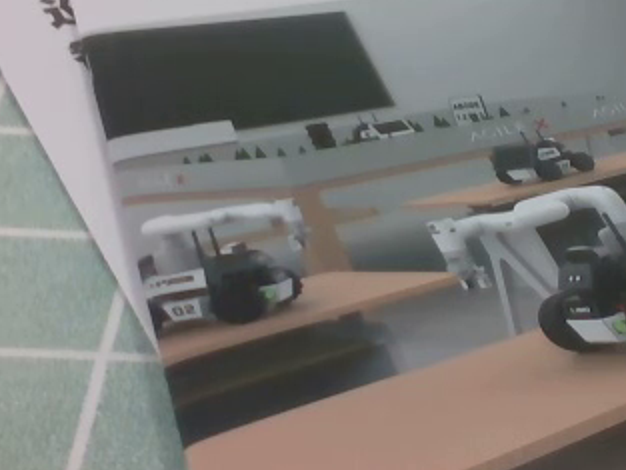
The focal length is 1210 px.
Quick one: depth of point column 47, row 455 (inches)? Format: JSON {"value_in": 10.6}
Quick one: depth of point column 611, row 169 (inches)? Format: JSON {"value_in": 12.5}
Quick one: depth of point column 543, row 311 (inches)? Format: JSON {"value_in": 11.0}
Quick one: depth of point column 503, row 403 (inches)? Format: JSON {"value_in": 10.3}
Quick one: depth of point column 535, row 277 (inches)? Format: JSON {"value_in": 11.4}
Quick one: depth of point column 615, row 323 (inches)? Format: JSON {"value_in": 10.8}
